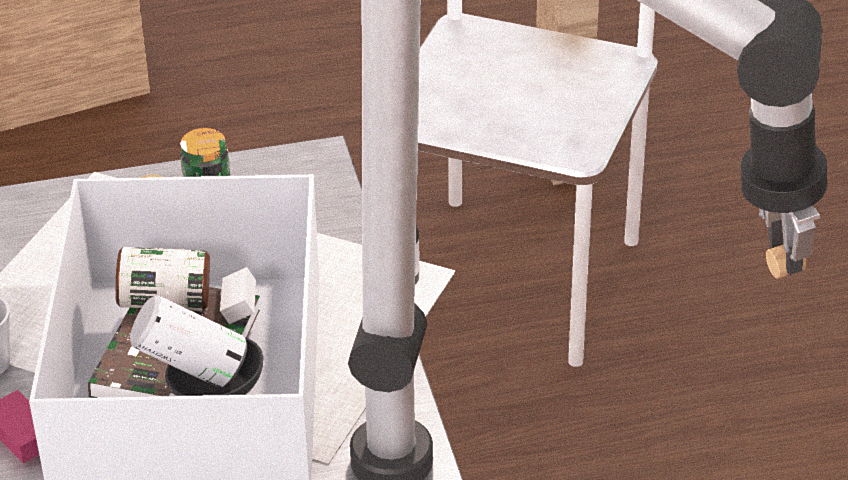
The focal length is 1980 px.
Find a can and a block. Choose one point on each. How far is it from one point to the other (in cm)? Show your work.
Can: at (162, 277), depth: about 239.1 cm
Block: at (18, 426), depth: about 234.2 cm
Gap across the image: about 24.1 cm
Depth gap = 239.1 - 234.2 = 4.9 cm
Straight-line distance = sqrt(gap across the image^2 + depth gap^2) = sqrt(24.1^2 + 4.9^2) = 24.6 cm
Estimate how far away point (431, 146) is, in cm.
351.8
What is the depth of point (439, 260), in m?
3.976
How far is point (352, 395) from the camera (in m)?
2.412
